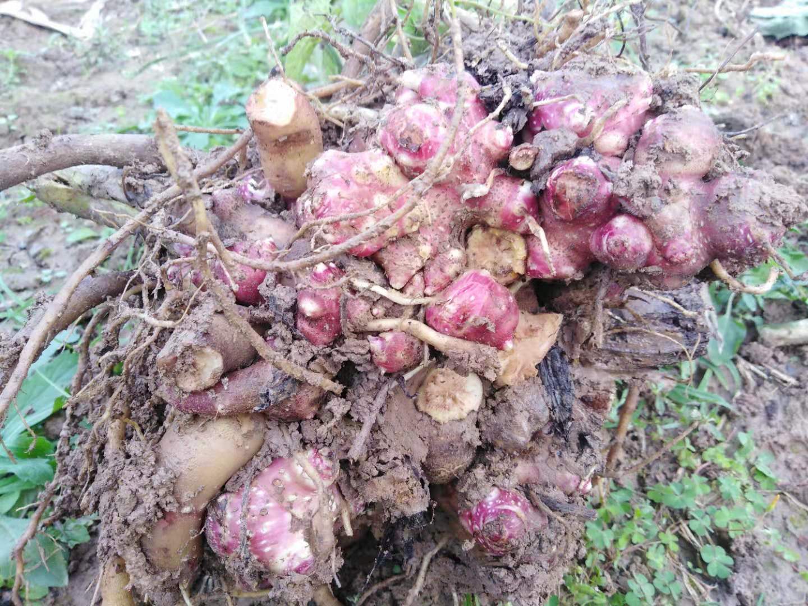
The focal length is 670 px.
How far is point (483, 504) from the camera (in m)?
0.321
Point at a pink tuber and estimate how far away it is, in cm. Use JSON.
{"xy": [278, 515], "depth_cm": 29.4}
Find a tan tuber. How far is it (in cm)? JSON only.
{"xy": [198, 482], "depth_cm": 30.1}
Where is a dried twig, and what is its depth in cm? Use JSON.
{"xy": [738, 65], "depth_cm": 32.9}
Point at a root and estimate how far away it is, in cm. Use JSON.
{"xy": [206, 271], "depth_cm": 25.5}
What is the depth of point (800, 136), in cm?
48.7
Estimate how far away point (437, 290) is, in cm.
30.1
